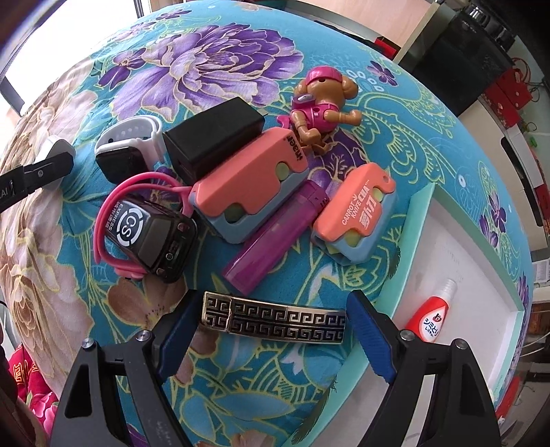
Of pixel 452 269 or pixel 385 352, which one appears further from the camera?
pixel 452 269

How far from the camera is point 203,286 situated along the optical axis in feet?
0.37

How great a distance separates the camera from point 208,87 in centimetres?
14.2

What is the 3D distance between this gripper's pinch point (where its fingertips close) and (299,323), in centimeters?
2.7

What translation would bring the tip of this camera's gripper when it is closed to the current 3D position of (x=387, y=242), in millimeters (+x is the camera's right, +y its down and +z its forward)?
(81, -32, 8)

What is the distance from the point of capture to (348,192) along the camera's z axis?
0.12 m

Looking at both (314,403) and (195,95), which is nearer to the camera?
(314,403)

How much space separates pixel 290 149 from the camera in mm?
113

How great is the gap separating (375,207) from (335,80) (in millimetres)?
97

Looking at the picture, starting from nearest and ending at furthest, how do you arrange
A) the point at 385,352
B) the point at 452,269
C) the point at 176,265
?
1. the point at 385,352
2. the point at 176,265
3. the point at 452,269

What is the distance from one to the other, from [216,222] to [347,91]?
0.428 ft

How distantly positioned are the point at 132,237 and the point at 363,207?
0.402ft

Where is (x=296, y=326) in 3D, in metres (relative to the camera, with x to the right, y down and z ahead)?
(0.012, 0.049, 0.107)

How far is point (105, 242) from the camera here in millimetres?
106

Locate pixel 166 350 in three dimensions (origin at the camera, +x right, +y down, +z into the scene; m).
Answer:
(-0.041, 0.043, 0.064)

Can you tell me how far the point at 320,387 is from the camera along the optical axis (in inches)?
4.24

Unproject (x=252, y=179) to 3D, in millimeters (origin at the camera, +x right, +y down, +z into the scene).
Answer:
(-11, -29, 104)

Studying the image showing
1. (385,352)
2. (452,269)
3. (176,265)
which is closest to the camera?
(385,352)

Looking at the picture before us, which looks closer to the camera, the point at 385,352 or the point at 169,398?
the point at 385,352

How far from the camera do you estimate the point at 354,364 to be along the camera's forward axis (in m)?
0.10

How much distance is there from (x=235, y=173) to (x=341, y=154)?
92mm

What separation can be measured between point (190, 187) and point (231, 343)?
9.0 cm

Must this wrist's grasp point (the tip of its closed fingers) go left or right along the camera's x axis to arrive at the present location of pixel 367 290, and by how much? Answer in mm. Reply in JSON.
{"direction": "right", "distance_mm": 61}

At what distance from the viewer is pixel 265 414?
0.324 feet

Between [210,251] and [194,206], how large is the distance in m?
0.03

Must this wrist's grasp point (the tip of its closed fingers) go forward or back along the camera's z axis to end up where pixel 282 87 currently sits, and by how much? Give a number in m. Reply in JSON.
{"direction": "forward", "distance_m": 0.021}

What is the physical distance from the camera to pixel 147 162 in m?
0.11
